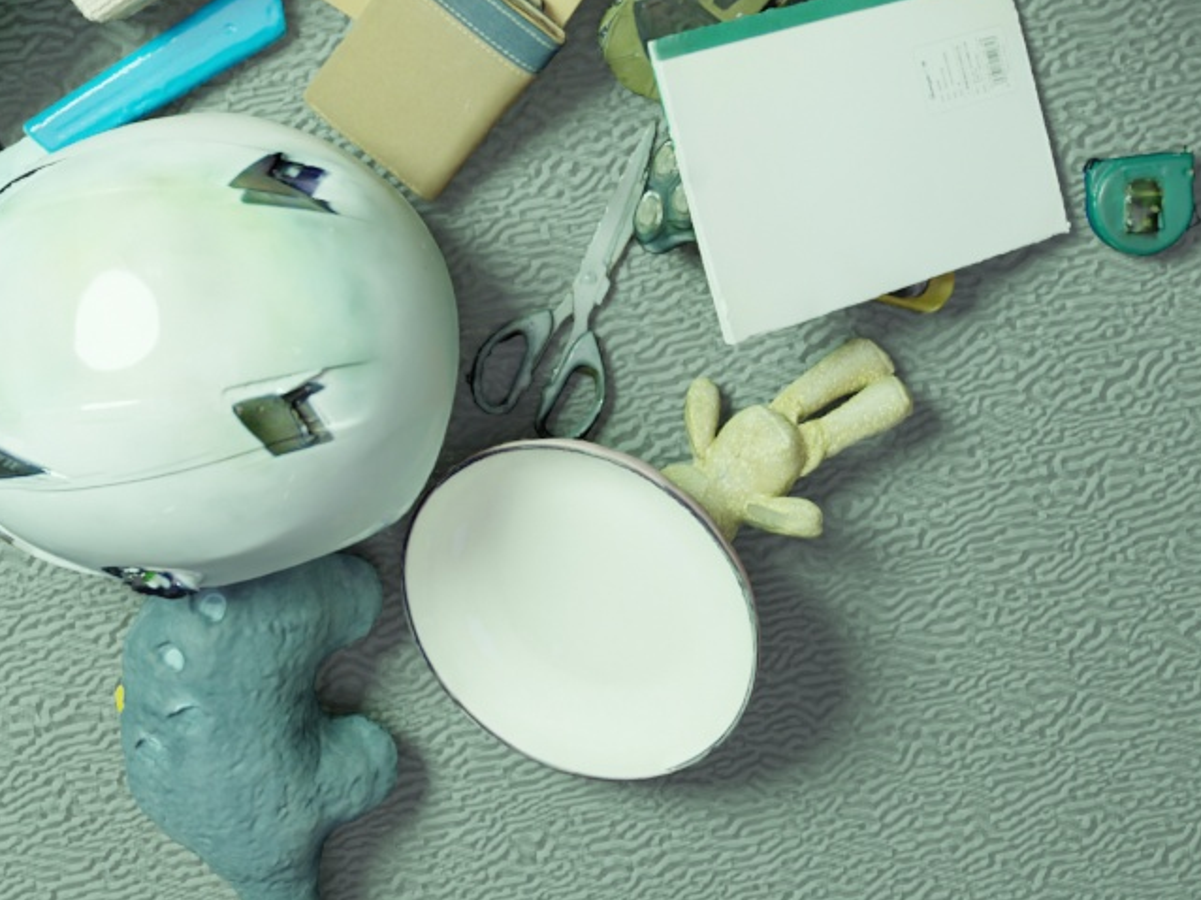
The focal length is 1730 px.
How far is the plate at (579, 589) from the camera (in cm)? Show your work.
Opposite edges: (405, 605), (755, 605)
Real size parallel to the image plane ≈ 17.7 cm
Size in pixels = 755 - 405 = 350 px
Distance = focal length · real size / size in pixels = 1730 · 17.7 / 350 = 87.5 cm
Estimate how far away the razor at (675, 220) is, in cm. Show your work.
Opposite edges: (648, 157), (944, 307)
Real size parallel to the image plane ≈ 16.8 cm
Size in pixels = √((944 - 648)² + (307 - 157)²) = 332 px
Distance = focal length · real size / size in pixels = 1730 · 16.8 / 332 = 87.5 cm
